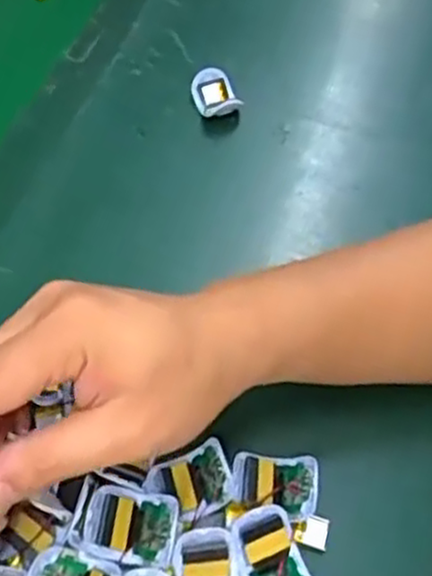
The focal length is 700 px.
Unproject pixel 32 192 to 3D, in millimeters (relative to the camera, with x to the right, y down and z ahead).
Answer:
(-127, -66, 479)

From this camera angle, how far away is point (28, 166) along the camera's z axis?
485 millimetres

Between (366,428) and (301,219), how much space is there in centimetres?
14.1

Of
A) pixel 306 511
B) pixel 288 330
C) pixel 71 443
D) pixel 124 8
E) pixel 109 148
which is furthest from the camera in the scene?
pixel 124 8

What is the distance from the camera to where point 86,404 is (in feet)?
0.960

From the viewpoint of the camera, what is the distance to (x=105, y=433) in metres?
0.284

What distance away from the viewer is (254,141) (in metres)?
0.508

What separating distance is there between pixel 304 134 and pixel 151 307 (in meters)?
0.265

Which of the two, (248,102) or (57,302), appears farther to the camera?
(248,102)

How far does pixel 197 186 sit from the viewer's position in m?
0.488

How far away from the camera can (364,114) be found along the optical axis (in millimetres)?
520

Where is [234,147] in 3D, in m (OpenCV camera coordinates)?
(0.013, -0.102, 0.502)

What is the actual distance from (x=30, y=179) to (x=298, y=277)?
0.733 feet

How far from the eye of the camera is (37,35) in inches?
30.37

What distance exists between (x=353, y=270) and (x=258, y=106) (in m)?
0.207

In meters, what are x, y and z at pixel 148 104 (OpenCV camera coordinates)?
(-0.052, -0.140, 0.522)

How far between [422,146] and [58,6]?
458mm

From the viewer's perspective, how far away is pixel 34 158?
0.487 meters

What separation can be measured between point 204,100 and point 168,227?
0.346 feet

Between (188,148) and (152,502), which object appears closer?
(152,502)

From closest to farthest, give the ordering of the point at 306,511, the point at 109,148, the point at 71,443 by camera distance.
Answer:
1. the point at 71,443
2. the point at 306,511
3. the point at 109,148

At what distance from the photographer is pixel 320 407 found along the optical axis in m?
0.403
